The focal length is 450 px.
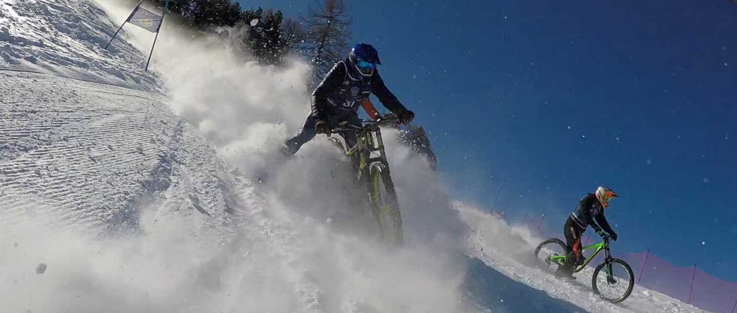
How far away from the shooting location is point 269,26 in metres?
37.7

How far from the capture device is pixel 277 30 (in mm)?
37244

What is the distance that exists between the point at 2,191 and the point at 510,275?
632 cm

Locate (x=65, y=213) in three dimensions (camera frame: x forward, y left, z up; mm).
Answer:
(3441, 2315, -433)

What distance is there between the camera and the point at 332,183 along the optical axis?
23.9 ft

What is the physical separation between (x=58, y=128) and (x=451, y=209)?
717 centimetres

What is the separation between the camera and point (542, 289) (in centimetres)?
663

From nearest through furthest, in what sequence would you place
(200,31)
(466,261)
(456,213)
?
(466,261), (456,213), (200,31)

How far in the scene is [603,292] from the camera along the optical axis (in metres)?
8.93

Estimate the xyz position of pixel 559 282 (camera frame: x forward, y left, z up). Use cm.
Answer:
(872, -367, -244)

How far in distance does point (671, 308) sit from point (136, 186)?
1092 cm

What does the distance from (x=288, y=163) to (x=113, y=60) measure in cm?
959

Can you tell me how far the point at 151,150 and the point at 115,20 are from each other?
65.6ft

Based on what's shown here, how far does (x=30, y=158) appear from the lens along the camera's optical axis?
164 inches

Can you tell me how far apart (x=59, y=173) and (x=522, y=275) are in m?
6.83

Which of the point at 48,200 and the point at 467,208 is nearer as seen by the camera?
the point at 48,200

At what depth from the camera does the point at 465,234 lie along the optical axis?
8567 millimetres

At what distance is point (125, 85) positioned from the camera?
11.1 meters

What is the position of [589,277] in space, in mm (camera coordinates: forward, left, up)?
(11314, -5514, -3036)

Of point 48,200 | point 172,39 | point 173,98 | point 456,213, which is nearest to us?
point 48,200

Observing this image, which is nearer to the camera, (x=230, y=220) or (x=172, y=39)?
(x=230, y=220)

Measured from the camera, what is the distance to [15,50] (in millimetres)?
8305

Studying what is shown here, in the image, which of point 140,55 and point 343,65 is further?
point 140,55
